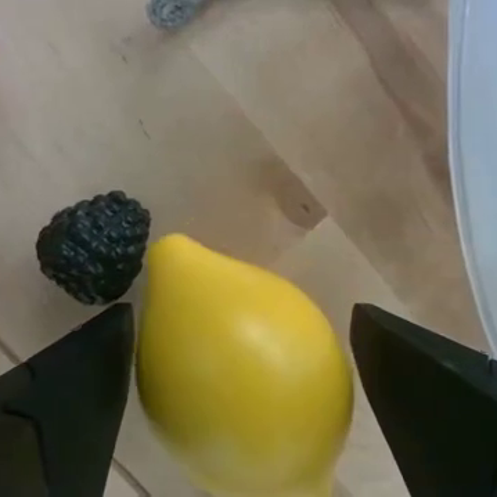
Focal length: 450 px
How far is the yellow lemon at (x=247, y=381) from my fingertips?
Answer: approx. 2.7 cm
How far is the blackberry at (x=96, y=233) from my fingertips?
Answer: approx. 4.3 cm
